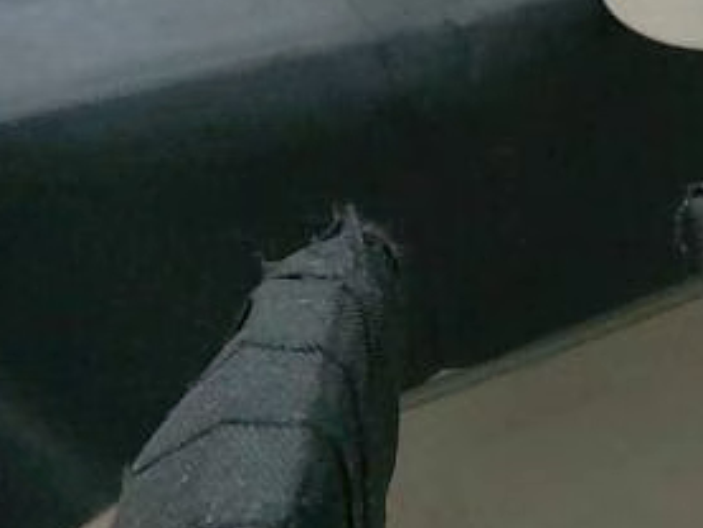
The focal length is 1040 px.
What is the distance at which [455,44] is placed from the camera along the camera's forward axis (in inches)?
11.58

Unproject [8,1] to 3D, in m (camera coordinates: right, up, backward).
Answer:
(-0.104, 0.081, -0.323)

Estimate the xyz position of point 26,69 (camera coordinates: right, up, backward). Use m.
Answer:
(-0.090, 0.055, -0.296)

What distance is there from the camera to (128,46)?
0.30 metres

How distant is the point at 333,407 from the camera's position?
0.07m

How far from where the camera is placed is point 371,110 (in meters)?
0.29

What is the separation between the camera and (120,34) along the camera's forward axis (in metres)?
0.30

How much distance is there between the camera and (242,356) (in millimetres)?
80

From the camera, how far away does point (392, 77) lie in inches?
11.49

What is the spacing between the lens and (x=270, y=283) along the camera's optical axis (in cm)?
9.2

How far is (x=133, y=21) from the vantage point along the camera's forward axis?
1.016 feet
